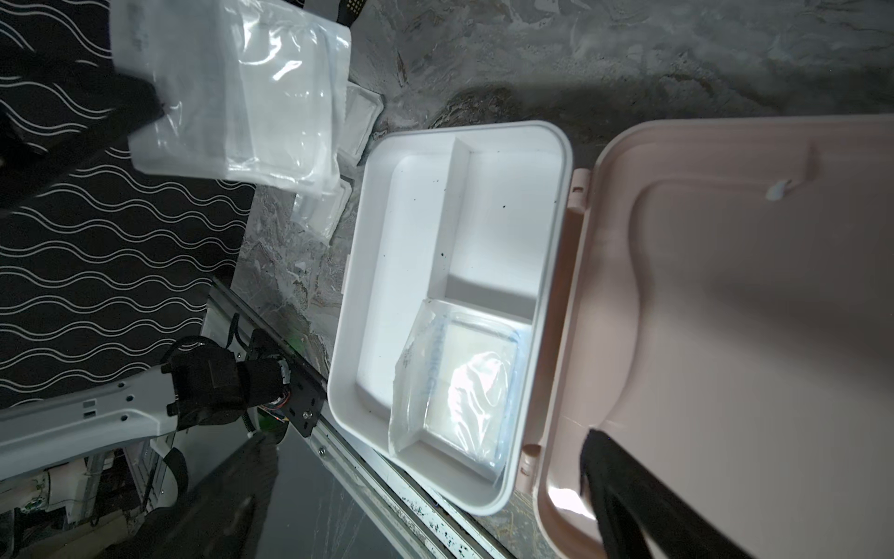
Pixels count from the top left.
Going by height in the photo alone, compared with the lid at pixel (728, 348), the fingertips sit lower.
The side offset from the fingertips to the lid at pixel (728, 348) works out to 0.150m to the right.
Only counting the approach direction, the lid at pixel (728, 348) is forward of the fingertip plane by 0.066m.
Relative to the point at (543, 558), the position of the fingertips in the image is higher.
